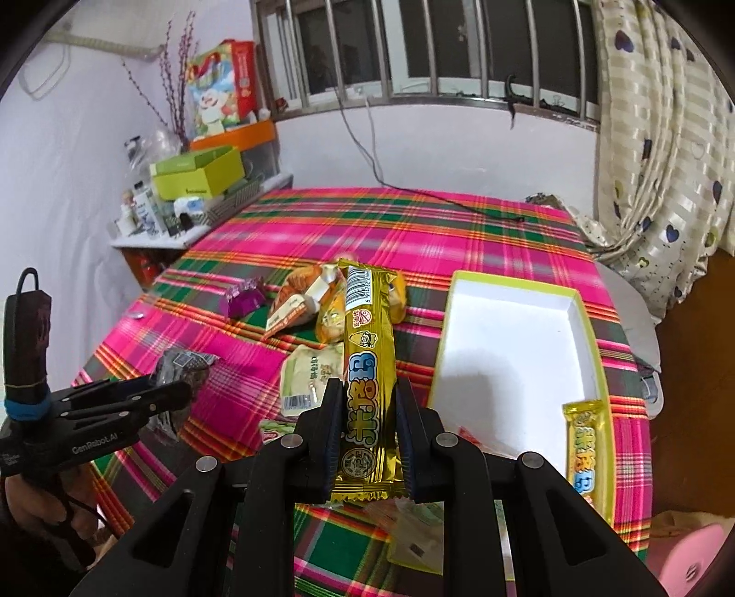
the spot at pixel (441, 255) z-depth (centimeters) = 38.8
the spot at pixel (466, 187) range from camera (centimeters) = 72.7
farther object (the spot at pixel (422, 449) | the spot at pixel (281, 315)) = spot at pixel (281, 315)
